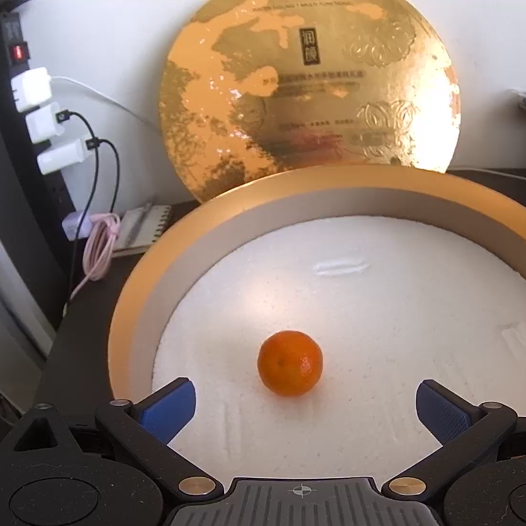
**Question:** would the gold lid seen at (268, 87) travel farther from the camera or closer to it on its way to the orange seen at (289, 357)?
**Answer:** closer

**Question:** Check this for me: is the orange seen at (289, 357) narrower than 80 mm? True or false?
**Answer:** true

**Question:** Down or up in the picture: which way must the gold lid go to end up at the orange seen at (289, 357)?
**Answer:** down

